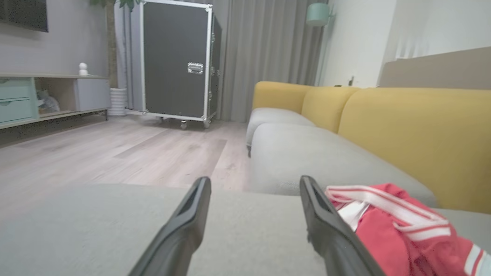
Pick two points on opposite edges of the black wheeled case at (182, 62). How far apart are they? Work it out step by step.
True size ≈ 73.8 cm
Edges: (141, 63), (211, 62)
Apparent size = sqrt((211 - 141)^2 + (63 - 62)^2) = 70 px
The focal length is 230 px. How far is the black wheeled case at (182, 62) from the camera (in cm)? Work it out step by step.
Depth = focal length * true size / apparent size = 230 * 73.8 / 70 = 242.5 cm
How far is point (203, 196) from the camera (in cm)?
9.3
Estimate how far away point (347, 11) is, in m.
2.52
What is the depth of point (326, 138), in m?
1.21
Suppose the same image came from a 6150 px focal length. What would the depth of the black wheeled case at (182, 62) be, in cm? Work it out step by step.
Depth = focal length * true size / apparent size = 6150 * 73.8 / 70 = 6483.9 cm
